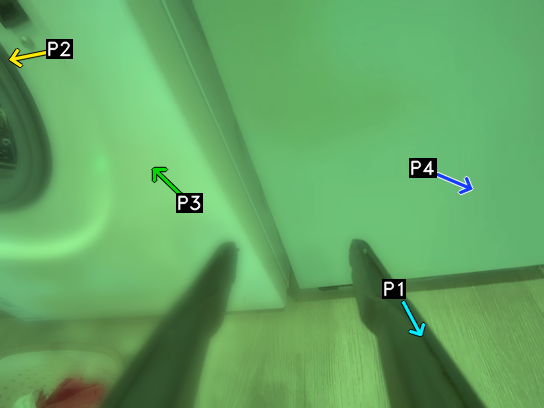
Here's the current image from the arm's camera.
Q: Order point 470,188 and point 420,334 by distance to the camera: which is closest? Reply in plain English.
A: Measured from the camera, the closer of point 470,188 and point 420,334 is point 420,334.
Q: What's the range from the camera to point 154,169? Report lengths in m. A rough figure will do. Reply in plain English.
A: The range from the camera to point 154,169 is 0.26 meters.
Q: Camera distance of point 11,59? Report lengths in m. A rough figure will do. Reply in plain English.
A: Point 11,59 appears at a camera distance of 0.22 meters.
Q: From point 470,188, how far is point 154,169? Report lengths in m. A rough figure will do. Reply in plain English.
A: Between point 470,188 and point 154,169, the distance is 0.31 meters.
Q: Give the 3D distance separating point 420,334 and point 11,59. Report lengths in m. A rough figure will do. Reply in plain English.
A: distance from point 420,334 to point 11,59 is roughly 0.32 meters
